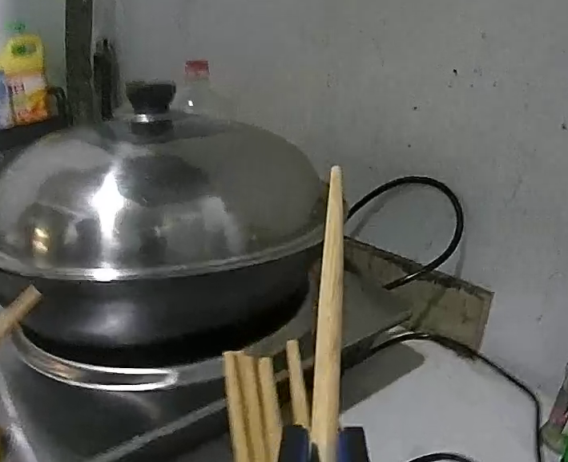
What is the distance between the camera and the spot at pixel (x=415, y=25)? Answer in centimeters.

approximately 47.6 cm

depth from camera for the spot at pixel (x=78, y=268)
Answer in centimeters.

approximately 28.8 cm

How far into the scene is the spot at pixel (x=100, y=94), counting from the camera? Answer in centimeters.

approximately 99.9 cm

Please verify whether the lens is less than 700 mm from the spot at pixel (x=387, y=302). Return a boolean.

true

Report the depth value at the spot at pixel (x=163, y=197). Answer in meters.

approximately 0.313 m

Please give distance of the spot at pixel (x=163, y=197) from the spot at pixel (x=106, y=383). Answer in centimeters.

approximately 13.2 cm

